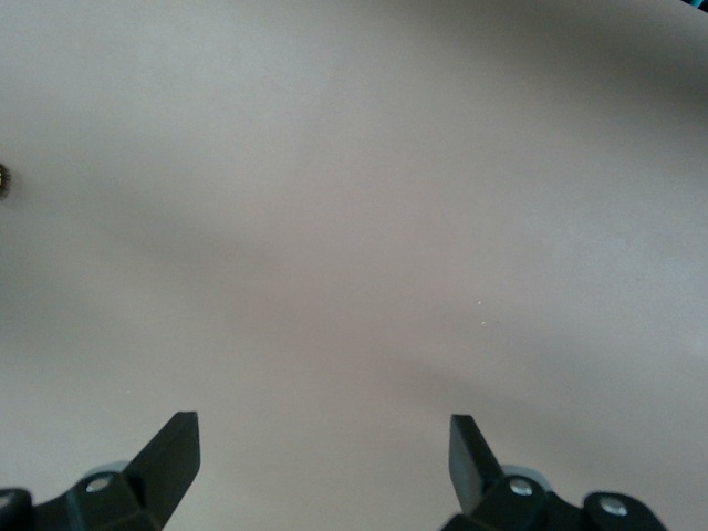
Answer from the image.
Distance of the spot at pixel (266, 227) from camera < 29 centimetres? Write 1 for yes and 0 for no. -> 0
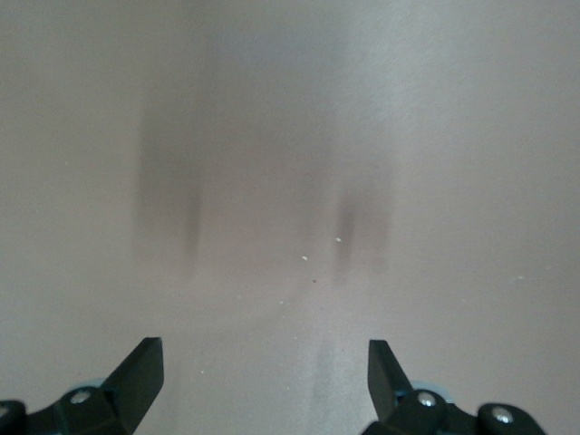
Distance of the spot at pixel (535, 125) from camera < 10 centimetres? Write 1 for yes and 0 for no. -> 0
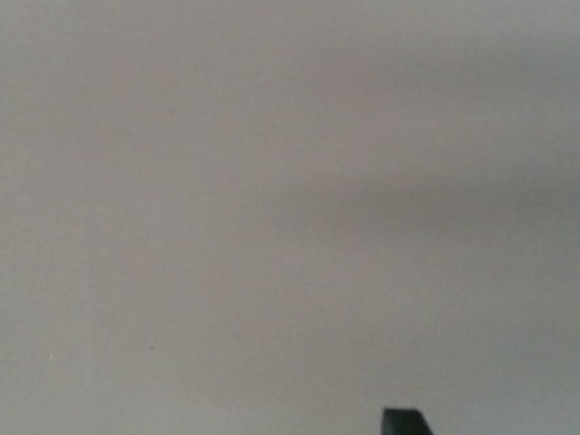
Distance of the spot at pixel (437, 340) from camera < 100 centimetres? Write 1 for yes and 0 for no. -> 1
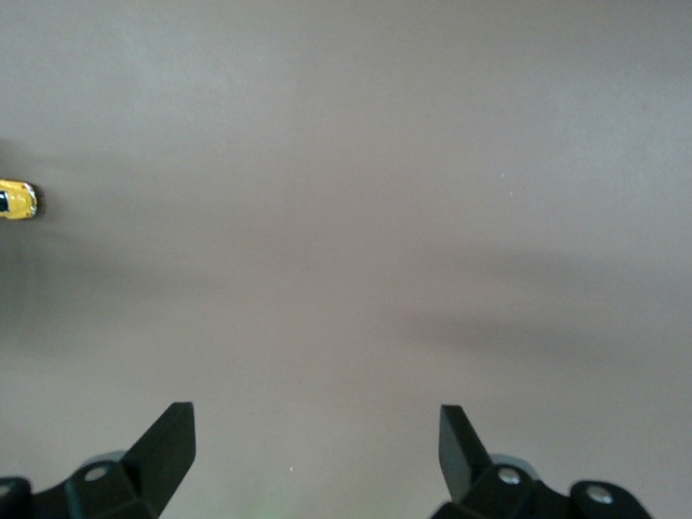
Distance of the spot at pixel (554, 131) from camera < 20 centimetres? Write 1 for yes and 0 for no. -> 0
